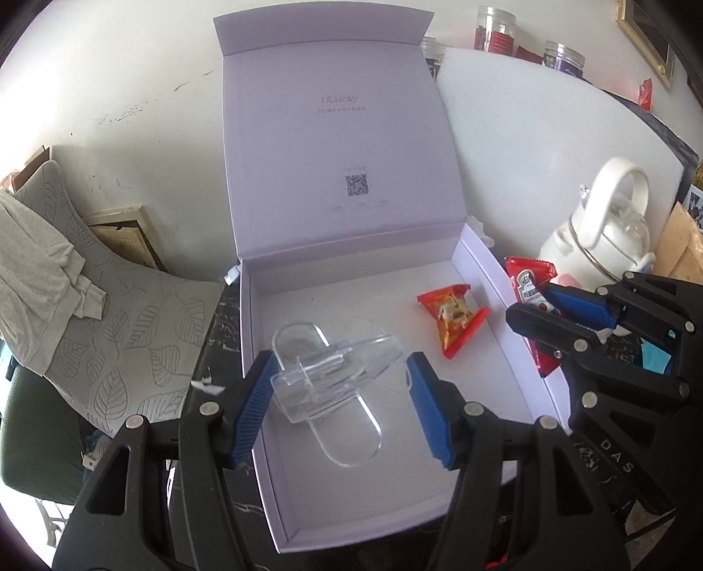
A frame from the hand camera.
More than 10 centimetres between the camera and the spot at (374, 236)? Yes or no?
yes

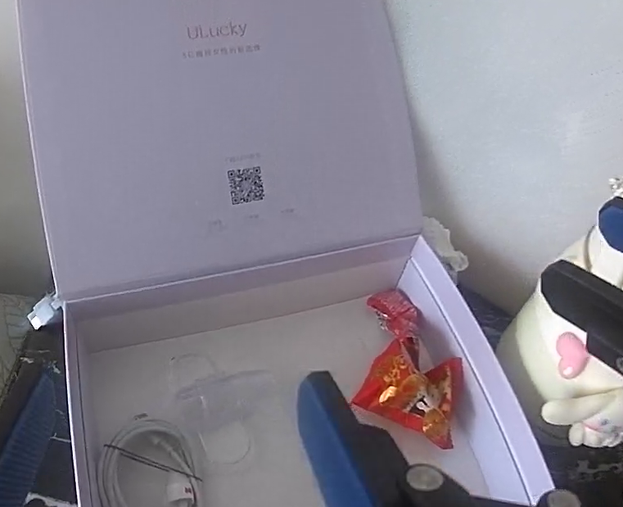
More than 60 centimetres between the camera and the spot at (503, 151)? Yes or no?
no

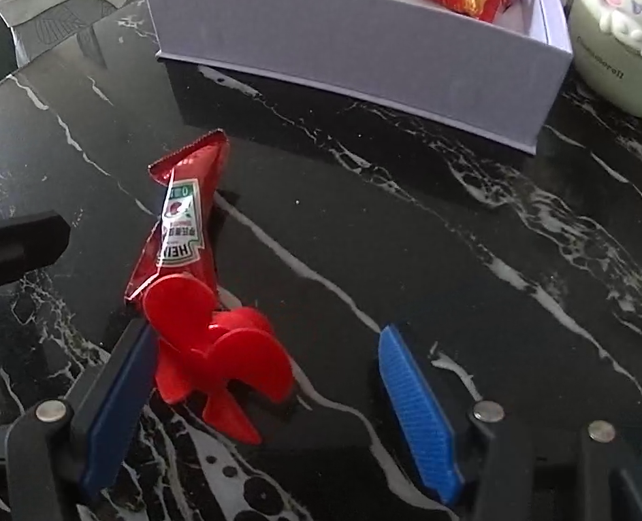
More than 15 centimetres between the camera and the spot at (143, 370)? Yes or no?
no

